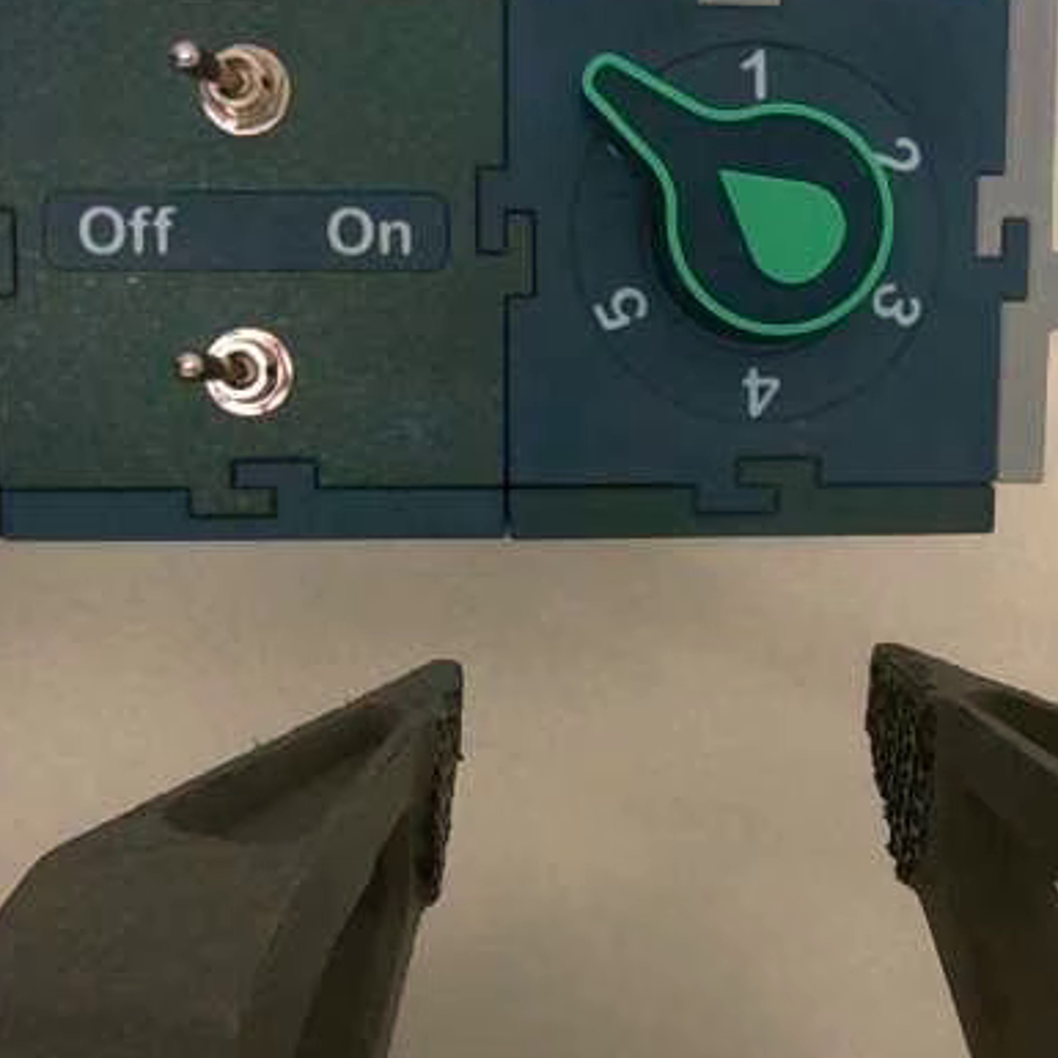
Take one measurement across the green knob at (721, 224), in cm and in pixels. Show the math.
Real span ≈ 3.9 cm
Endpoints: (698, 309), (754, 105)
Span in pixels = √((754 - 698)² + (309 - 105)²) = 212 px
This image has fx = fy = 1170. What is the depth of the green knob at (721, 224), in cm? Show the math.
Distance = focal length · real span / span in pixels = 1170 · 3.9 / 212 = 21.5 cm
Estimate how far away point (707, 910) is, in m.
0.33
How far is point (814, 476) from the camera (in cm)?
23.0
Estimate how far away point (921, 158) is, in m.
0.23
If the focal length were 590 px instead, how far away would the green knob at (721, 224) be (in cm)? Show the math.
Distance = focal length · real span / span in pixels = 590 · 3.9 / 212 = 10.9 cm
